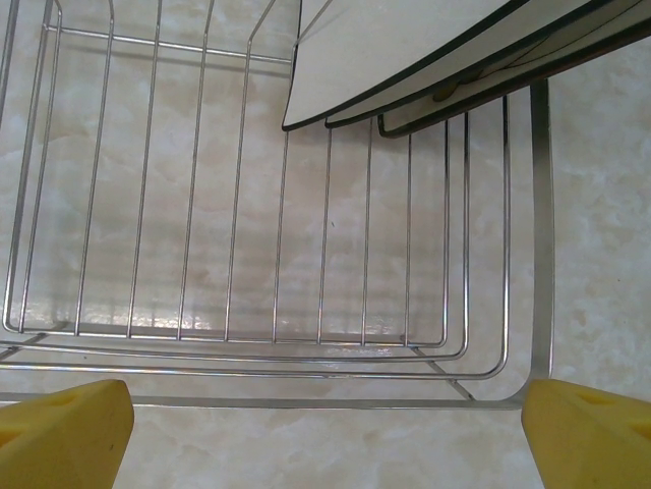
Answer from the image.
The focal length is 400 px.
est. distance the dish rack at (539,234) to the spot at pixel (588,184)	17.9 centimetres
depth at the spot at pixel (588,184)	33.9 centimetres
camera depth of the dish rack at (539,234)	20.8 centimetres
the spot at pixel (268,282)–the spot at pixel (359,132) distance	13.5 centimetres
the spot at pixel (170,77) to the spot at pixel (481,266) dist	27.6 centimetres
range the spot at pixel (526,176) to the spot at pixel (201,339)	28.5 centimetres
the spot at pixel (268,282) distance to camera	28.8 centimetres
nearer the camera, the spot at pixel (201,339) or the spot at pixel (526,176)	the spot at pixel (201,339)
